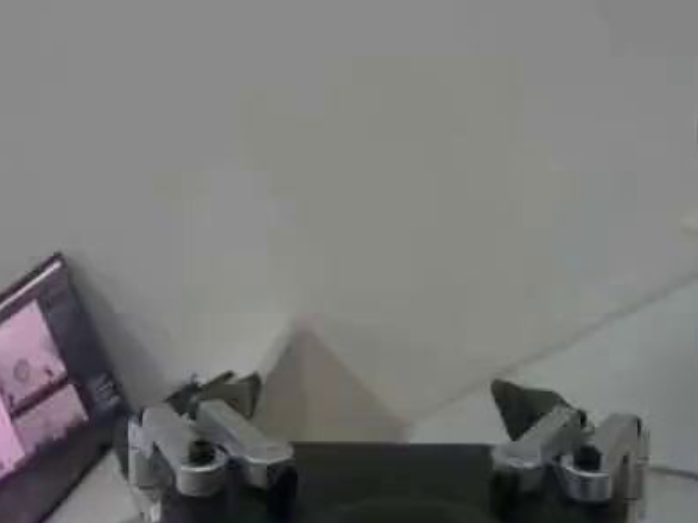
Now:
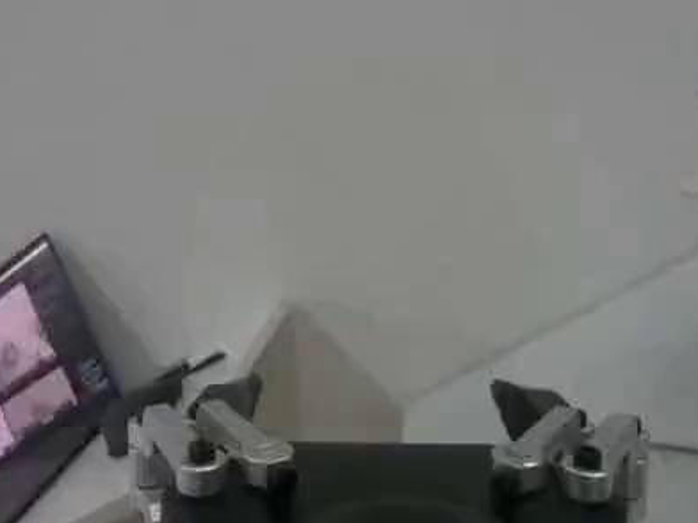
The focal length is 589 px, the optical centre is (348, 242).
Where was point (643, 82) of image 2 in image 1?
[643, 111]
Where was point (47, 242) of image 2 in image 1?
[60, 261]
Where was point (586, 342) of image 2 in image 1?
[588, 364]
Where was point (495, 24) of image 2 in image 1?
[500, 54]
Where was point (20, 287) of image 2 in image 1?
[33, 304]
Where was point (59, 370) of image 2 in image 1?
[70, 387]
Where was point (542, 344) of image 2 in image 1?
[545, 365]
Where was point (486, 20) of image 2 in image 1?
[491, 50]
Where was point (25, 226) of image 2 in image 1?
[39, 245]
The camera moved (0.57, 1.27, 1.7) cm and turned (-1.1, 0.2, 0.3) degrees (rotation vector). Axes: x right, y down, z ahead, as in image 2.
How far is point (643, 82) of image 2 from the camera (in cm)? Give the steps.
Match in image 1: (643, 111)
Lens distortion: small
Corrected for the turn = (643, 111) rotated by (1.1, -0.2, -0.3) degrees = (641, 98)
Shift in y = 98 − 82 = 16 px
Pixels from centre = 98 − 242 = -144 px
Depth = (focal length × move down − pixels from centre × move ahead) / shift = (589 × 1.27 − (-144) × 1.7) / 16 = (748.03 − (-244.8)) / 16 = 992.83 / 16 = 62.1 cm
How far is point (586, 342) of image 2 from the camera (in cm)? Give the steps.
Match in image 1: (588, 364)
Lens distortion: small
Corrected for the turn = (588, 364) rotated by (1.1, -0.2, -0.3) degrees = (585, 351)
Shift in y = 351 − 342 = 9 px, too small to triangulate
Depth by eye ≈ 64.0 cm
